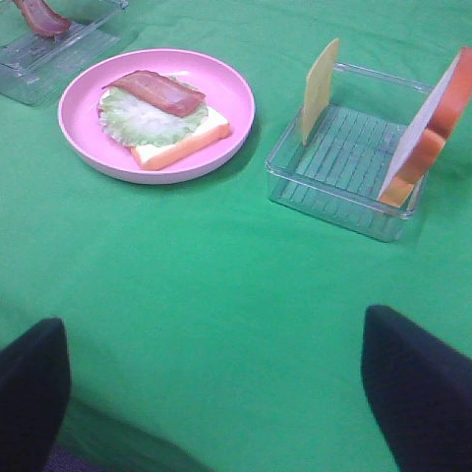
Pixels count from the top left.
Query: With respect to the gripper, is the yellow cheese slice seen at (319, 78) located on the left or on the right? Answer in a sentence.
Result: In this image, the yellow cheese slice seen at (319, 78) sits on the gripper's right.
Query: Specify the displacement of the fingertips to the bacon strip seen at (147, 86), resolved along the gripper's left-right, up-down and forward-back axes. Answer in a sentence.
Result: The displacement from the fingertips to the bacon strip seen at (147, 86) in the end-effector frame is 0.055 metres left, 0.016 metres up and 0.436 metres forward.
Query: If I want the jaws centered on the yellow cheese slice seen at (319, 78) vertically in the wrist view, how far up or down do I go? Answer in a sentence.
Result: Seen from the wrist camera, the yellow cheese slice seen at (319, 78) sits off the gripper axis vertically, at 0.025 metres up.
